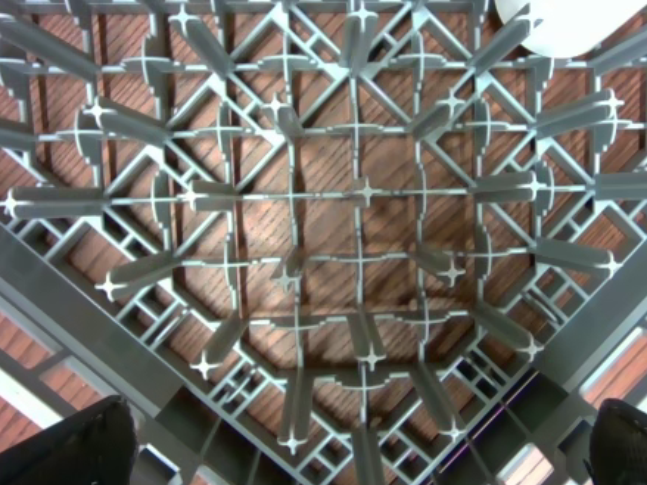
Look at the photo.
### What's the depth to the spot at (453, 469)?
It's roughly 27.8 cm from the lens.

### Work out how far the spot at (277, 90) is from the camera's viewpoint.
Somewhere near 28.4 cm.

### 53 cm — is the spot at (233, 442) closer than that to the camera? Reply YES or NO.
YES

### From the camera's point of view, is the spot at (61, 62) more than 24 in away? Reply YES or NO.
NO

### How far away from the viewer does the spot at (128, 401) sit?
Maybe 24.4 cm.

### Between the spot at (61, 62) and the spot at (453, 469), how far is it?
My estimate is 30.8 cm.

